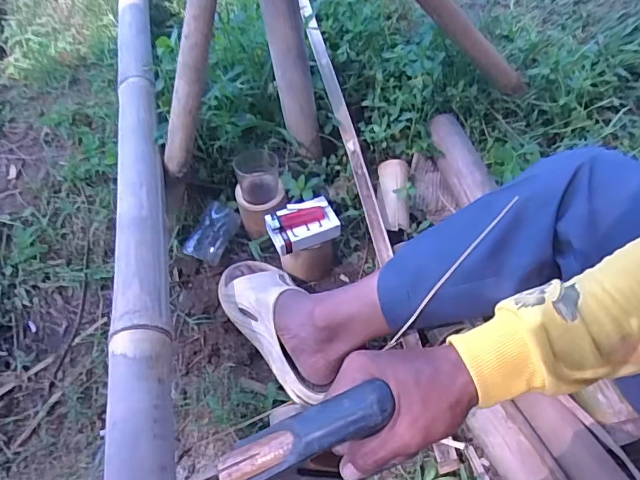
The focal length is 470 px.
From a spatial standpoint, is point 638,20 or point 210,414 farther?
point 638,20

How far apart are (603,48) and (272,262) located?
779 millimetres

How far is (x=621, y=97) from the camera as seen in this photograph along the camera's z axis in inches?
34.83

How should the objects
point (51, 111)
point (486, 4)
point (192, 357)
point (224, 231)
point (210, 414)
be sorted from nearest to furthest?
point (210, 414), point (192, 357), point (224, 231), point (51, 111), point (486, 4)

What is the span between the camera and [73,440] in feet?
2.149

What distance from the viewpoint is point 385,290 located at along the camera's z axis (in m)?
0.569

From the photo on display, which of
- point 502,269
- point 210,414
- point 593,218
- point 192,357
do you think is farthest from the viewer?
point 192,357

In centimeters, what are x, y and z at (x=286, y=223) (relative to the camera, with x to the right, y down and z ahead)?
(-4.6, -2.4, 69.1)

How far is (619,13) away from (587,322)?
3.197 ft

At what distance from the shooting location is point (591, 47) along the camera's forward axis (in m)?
0.916

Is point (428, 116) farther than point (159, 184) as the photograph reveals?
Yes

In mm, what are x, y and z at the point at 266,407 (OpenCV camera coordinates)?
(-71, 224, 641)

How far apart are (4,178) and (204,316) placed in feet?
1.540

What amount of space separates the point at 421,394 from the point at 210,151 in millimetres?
653

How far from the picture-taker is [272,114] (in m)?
0.863

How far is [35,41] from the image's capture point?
3.678 feet

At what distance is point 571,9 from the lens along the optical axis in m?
1.001

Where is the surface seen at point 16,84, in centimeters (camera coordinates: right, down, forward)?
(-62.2, -32.0, 103.9)

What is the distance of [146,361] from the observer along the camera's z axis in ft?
1.616

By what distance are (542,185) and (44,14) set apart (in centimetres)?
119.7

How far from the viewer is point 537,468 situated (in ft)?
1.722

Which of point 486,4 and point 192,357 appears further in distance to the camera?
point 486,4

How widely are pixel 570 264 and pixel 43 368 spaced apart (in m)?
0.725
